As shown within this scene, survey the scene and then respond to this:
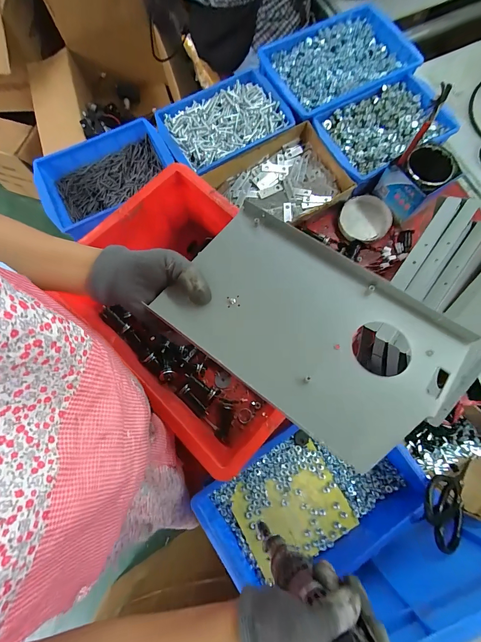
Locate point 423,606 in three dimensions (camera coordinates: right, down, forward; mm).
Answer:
(206, 322, 335)

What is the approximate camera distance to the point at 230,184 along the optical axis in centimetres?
62.4

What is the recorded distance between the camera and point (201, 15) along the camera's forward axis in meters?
0.827

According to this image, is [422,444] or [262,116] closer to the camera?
[422,444]

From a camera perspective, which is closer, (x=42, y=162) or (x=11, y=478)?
(x=11, y=478)

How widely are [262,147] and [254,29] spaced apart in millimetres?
470

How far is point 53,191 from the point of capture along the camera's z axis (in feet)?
1.990

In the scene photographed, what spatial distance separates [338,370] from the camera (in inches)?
11.03

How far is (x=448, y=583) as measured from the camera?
0.353m

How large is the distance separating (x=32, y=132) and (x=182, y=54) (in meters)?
0.697

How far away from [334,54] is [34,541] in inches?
37.11

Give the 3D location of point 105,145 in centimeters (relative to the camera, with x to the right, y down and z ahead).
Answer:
(-28.9, -37.4, 63.5)

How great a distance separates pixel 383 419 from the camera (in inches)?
10.03

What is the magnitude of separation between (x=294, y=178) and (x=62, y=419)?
2.045 feet

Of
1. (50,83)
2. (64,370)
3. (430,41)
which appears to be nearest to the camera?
(64,370)

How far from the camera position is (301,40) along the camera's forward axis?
2.239ft

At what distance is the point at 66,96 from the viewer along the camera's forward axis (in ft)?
3.827

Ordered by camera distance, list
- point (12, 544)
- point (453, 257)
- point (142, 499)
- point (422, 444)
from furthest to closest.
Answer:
point (422, 444), point (453, 257), point (142, 499), point (12, 544)

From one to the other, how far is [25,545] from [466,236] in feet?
1.924

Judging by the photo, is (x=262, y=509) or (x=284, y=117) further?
(x=284, y=117)

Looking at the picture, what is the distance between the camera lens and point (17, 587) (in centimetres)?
14.6

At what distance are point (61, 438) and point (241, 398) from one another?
37.4 cm

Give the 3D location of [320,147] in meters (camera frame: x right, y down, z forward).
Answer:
(0.167, -0.361, 0.619)
